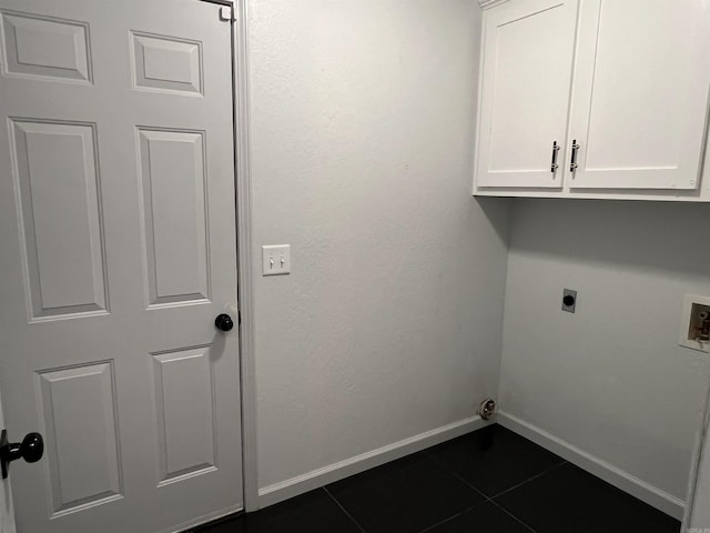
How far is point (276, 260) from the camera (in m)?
1.78
